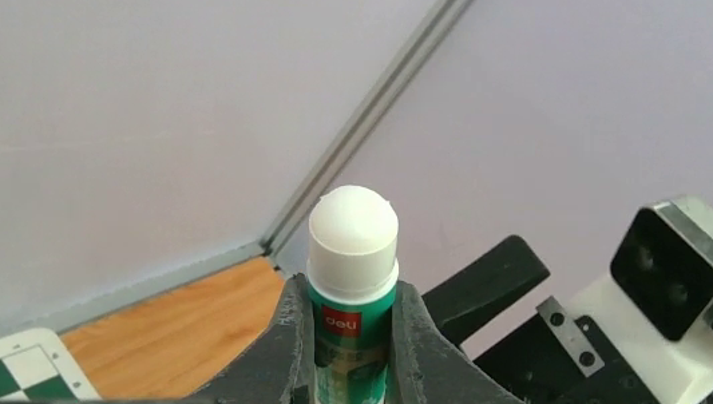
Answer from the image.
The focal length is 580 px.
Query: From the viewpoint of this shot, is the green-and-white glue stick under 20 centimetres away?
Result: yes
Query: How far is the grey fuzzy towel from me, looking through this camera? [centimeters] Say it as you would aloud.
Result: not in view
